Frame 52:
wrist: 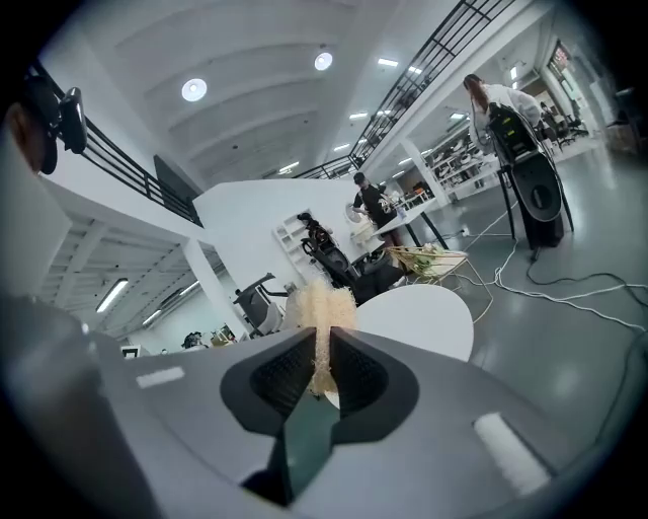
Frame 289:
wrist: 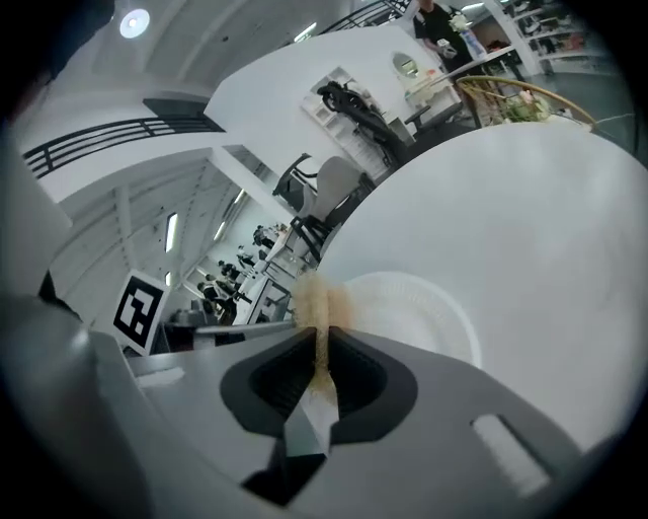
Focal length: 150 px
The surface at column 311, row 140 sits 2.5 metres from the camera.
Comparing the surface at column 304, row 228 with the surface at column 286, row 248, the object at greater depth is the surface at column 286, row 248.
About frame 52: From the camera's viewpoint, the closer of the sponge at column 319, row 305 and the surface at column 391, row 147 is the sponge at column 319, row 305.
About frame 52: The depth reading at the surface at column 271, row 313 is 1.5 metres.
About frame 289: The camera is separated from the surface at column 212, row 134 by 2.1 metres.
